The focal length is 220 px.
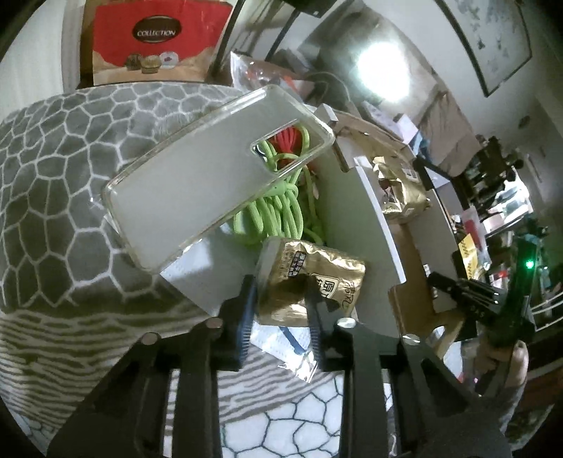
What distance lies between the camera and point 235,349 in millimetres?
65

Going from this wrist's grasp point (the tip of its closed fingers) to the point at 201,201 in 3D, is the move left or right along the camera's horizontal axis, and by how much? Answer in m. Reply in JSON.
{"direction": "left", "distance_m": 0.048}

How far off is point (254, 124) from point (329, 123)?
0.235 feet

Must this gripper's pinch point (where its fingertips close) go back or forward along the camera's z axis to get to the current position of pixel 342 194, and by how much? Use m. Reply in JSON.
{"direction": "forward", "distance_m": 0.034}

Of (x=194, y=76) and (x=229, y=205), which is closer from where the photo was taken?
(x=229, y=205)

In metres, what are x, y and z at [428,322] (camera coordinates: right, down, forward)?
(0.194, 0.123, 0.213)

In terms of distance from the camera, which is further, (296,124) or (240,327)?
(296,124)

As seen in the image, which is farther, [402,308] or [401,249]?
[401,249]

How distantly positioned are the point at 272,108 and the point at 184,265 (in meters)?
0.131

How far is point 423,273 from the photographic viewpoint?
0.247 meters

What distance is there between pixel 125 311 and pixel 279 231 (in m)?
0.112

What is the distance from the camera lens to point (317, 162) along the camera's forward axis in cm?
18.9

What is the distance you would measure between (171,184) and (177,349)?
0.102m

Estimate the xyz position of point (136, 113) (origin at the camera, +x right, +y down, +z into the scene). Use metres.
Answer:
(-0.134, -0.106, 0.150)

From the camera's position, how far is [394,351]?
0.063m

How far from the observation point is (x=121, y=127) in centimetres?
13.9

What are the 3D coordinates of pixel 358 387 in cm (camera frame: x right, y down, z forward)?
(2.2, 4.4, 4.5)

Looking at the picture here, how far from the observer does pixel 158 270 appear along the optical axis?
115 millimetres

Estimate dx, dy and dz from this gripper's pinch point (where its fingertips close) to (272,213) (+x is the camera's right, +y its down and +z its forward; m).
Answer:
(-0.005, -0.044, 0.013)

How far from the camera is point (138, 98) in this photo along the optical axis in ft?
0.512

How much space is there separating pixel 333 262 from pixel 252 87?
0.582 metres

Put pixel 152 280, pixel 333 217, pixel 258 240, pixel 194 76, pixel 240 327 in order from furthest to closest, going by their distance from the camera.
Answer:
pixel 194 76
pixel 333 217
pixel 258 240
pixel 152 280
pixel 240 327

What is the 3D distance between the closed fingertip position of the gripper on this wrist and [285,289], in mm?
15

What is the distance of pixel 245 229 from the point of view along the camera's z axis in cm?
14.0

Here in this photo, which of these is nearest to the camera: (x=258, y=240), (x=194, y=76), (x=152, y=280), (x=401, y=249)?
(x=152, y=280)

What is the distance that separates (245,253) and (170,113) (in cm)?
15.0

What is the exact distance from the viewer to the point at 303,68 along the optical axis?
0.693 m
